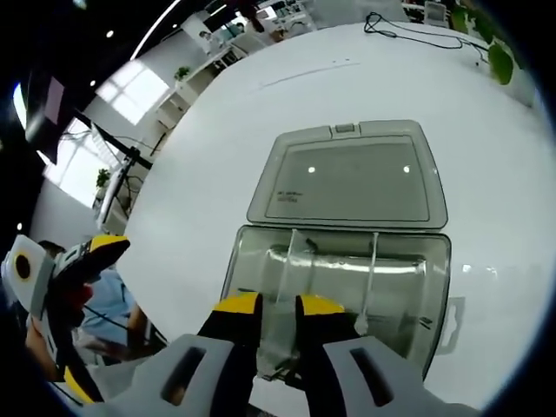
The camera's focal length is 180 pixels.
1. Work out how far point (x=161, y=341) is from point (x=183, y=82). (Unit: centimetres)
They're about 396.1cm apart.
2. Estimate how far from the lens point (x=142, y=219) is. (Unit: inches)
16.3in, roughly.
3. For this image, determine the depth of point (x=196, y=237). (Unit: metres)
Its depth is about 0.253m.
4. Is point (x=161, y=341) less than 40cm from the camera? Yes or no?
No.
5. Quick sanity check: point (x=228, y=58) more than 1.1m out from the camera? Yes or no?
Yes.
